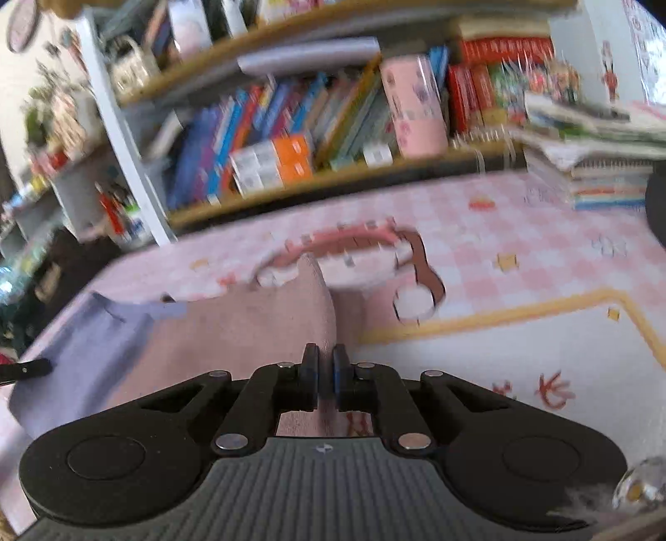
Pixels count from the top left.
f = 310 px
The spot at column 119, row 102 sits 46cm from the camera.
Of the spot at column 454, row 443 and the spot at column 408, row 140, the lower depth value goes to the spot at column 454, row 443.
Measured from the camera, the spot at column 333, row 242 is 34cm away.
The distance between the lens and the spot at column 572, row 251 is 19cm.
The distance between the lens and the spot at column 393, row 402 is 7cm.
